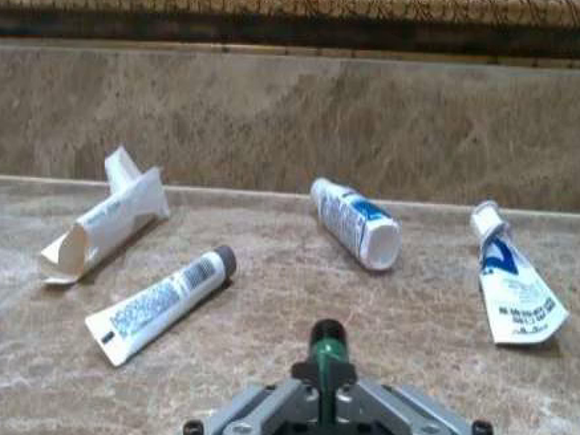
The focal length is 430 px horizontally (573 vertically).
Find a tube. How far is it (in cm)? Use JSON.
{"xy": [124, 328], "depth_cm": 27.3}
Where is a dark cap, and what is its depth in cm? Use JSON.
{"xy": [223, 251], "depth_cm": 34.2}
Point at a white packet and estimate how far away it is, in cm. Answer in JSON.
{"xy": [134, 202], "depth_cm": 39.8}
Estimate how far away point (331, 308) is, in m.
0.33
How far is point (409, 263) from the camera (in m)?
0.39
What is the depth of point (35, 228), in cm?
42.6
